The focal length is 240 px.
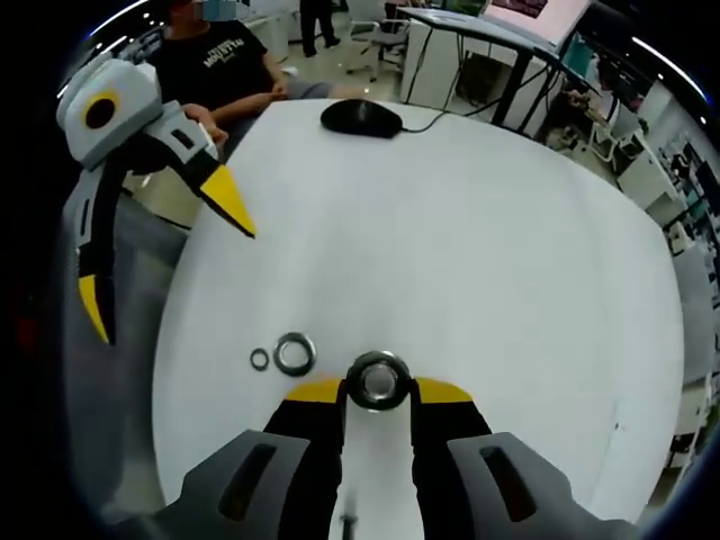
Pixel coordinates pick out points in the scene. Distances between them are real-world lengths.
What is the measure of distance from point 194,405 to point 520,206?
0.419 metres

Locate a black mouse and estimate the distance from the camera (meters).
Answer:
(362, 117), 0.259 meters

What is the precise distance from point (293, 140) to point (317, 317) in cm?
23.9

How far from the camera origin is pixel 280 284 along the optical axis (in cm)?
20.2

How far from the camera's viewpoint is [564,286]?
0.208 metres

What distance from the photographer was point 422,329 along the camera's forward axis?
7.50 inches

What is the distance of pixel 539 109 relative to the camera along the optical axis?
1134 millimetres

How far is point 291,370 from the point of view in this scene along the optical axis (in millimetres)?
175

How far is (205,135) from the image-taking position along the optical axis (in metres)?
0.111

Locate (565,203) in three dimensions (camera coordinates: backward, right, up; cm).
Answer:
(-25.6, 29.7, 10.9)

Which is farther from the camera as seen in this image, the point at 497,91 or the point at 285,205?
the point at 497,91

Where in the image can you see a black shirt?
(221, 62)

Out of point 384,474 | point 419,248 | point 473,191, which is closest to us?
point 384,474

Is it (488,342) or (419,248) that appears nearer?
(488,342)

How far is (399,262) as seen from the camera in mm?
211

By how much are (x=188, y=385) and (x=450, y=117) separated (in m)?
0.490

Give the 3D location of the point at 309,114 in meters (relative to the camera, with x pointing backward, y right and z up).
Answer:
(-0.297, -0.088, 0.247)

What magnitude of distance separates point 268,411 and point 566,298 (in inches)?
12.72

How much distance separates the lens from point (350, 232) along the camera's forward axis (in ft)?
0.726
